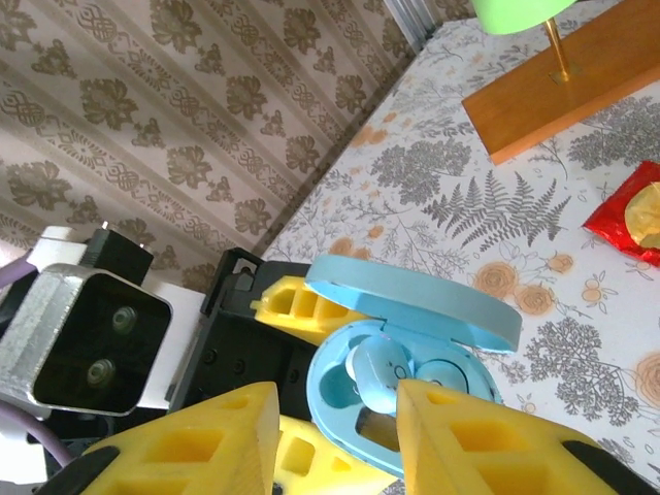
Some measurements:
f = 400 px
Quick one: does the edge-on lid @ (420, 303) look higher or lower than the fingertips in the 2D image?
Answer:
The edge-on lid @ (420, 303) is higher in the 2D image.
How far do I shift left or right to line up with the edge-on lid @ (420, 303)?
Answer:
Maybe 2 cm right.
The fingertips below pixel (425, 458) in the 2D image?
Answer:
No.
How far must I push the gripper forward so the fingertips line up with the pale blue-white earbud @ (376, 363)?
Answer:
Around 2 cm to go.
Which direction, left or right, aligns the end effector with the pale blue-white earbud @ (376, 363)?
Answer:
For the pale blue-white earbud @ (376, 363), it's right.
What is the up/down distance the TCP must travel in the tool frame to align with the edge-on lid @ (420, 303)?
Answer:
The edge-on lid @ (420, 303) is 2 cm up.
